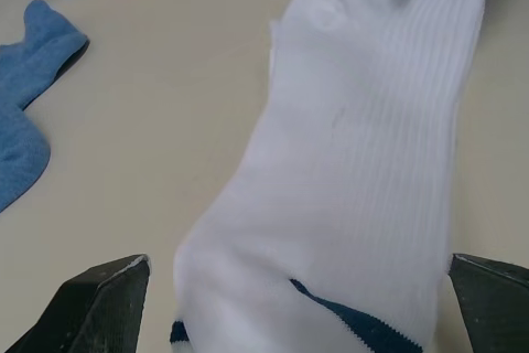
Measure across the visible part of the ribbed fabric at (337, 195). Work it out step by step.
True size ≈ 8.0 cm
Edge pixels: (231, 180), (448, 211)
Size in the image = √((448 - 231)² + (211 - 180)²) = 219 px
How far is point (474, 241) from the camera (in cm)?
12.6
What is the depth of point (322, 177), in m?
0.16
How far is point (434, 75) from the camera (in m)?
0.17
